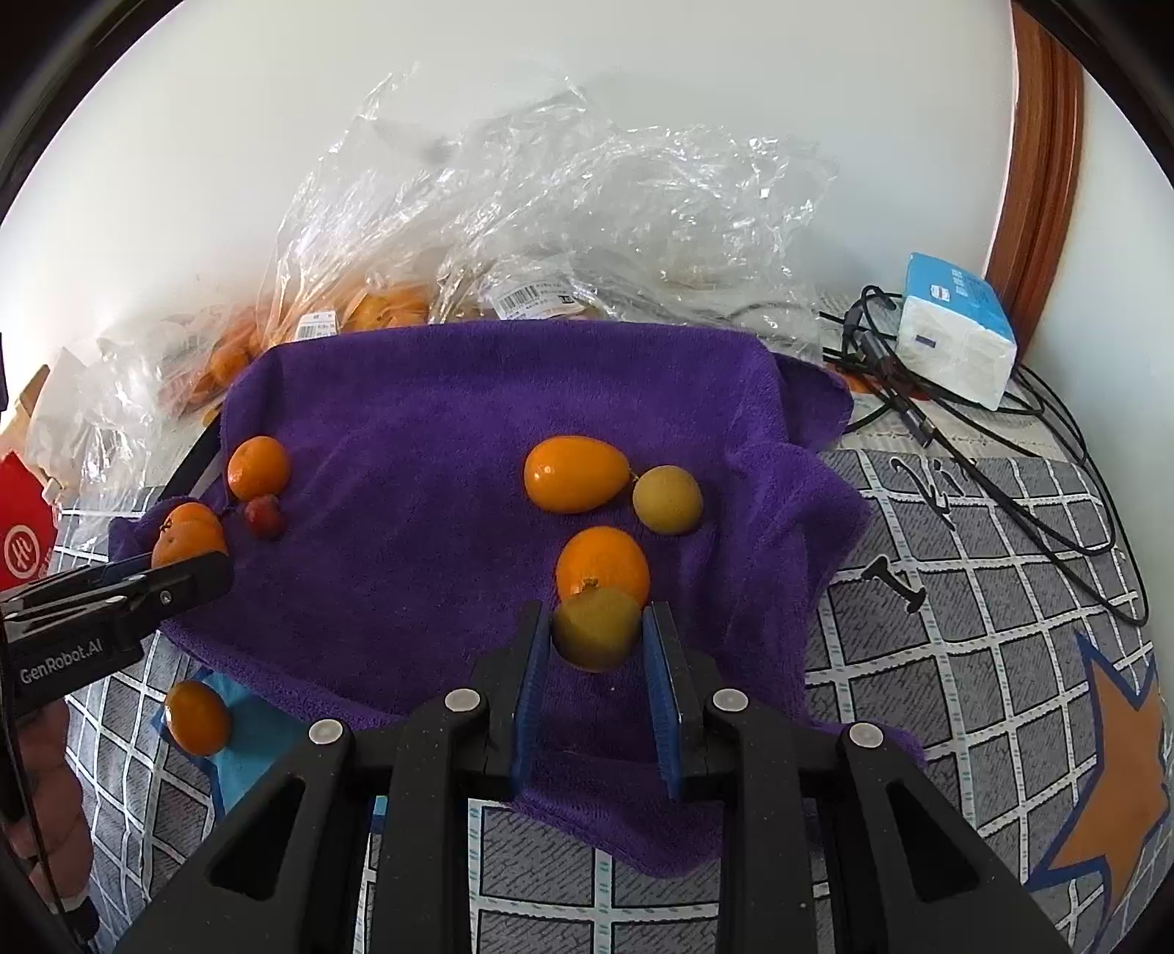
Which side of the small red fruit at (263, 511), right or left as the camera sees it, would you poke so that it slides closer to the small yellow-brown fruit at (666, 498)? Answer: Left
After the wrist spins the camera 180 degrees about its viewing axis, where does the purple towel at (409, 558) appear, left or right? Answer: Right
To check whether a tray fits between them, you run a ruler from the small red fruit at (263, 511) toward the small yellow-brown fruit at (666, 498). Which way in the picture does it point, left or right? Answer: Right
